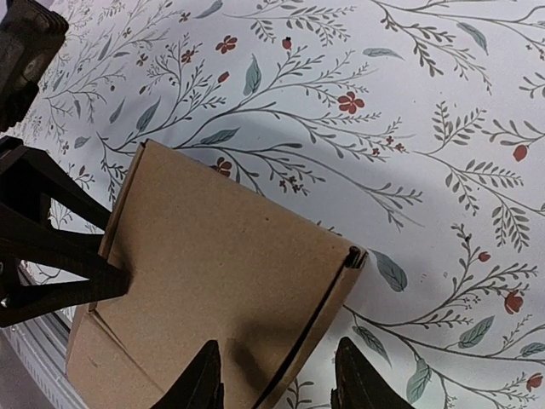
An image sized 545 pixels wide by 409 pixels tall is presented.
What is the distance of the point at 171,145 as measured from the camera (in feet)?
0.649

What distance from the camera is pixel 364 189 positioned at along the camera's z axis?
147mm

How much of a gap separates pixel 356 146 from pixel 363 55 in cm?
5.8

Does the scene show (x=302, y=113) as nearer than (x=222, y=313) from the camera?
No

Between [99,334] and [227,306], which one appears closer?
[227,306]

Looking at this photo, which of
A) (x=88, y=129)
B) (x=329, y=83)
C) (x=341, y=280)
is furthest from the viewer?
(x=88, y=129)

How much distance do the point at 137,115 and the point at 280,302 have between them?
19.9cm

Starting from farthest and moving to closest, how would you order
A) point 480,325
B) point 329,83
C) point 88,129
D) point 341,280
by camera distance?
point 88,129 > point 329,83 > point 480,325 > point 341,280

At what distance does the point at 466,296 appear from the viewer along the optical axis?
0.399 ft

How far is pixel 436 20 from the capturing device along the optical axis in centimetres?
13.8

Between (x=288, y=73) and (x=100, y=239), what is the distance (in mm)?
154

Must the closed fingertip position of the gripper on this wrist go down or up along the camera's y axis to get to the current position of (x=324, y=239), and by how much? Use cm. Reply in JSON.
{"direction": "up", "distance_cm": 4.1}

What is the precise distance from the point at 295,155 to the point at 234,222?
0.073m

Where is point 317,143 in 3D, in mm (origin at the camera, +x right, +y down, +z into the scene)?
(24, -33, 159)

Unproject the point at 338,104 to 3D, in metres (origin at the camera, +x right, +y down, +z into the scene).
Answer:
(0.037, -0.056, 0.157)

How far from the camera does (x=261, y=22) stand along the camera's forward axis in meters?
0.183

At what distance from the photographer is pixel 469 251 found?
0.406 ft

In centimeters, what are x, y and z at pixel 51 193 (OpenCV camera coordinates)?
(-12.0, -0.5, 12.5)

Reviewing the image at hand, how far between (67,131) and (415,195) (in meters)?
0.336

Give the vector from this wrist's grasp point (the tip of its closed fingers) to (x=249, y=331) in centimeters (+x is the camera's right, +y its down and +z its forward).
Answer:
(-1.0, -0.7, 0.4)

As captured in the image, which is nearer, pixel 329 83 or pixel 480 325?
pixel 480 325

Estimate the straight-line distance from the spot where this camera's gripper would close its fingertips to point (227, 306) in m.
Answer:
0.025

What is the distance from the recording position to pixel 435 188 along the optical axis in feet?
0.439

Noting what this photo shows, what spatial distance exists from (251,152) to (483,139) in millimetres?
135

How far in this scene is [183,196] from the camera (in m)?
0.115

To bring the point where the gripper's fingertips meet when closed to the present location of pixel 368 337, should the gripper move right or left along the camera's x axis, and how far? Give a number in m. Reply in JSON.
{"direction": "right", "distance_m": 0.049}

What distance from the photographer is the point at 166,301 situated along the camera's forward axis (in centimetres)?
11.3
